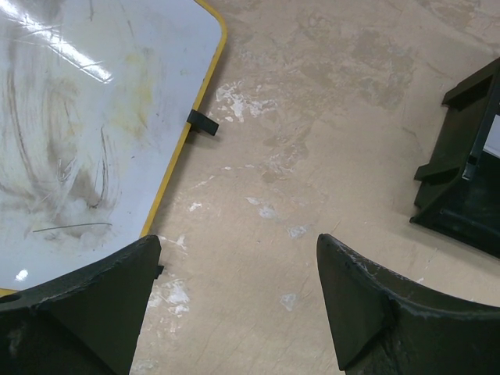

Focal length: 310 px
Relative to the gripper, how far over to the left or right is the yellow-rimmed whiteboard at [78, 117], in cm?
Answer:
I'd say 13.2 cm left.
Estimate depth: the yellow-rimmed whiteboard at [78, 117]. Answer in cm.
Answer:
Estimated at 24.2 cm.
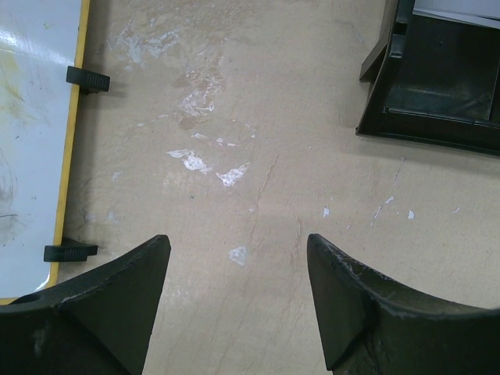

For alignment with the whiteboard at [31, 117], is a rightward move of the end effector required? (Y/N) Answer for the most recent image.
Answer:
N
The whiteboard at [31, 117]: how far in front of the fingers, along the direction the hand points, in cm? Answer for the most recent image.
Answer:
About 12.4 cm, forward only.
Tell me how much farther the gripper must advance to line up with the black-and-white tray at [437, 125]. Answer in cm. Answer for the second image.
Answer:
It's 9.4 cm.
